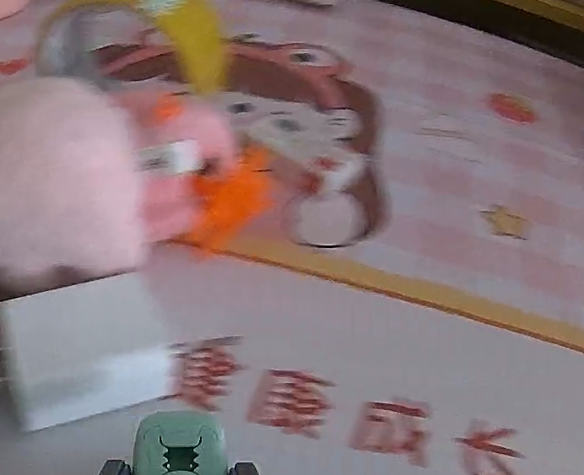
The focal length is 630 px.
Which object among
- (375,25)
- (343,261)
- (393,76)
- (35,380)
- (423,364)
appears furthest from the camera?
(375,25)

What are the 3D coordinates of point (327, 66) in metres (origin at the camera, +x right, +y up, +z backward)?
(0.027, 0.117, -0.420)

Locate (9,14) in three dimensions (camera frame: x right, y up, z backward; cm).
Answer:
(-21.0, 18.2, -43.6)

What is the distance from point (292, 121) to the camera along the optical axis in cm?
32.7

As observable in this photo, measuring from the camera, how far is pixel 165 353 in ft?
0.638

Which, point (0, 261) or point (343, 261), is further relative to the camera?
point (343, 261)

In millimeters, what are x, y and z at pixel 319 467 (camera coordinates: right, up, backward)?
(11, -76, -200)

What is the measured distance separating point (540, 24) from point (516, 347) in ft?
1.326

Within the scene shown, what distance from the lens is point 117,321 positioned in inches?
7.83

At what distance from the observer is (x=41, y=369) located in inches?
7.09

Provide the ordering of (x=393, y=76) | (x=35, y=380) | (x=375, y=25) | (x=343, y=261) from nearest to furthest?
1. (x=35, y=380)
2. (x=343, y=261)
3. (x=393, y=76)
4. (x=375, y=25)

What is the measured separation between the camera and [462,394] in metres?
0.233

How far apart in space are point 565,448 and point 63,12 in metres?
0.285

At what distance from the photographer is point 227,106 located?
0.361 metres

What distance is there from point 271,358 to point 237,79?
0.705ft

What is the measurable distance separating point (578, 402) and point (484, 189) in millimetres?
137

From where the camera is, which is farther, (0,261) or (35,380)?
(0,261)

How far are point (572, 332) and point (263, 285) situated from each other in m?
0.144

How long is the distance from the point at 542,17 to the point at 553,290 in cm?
36.0

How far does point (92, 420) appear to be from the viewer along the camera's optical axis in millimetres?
199

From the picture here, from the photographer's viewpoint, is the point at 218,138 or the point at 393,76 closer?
the point at 218,138

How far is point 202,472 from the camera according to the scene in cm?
12.0

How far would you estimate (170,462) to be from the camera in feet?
0.396
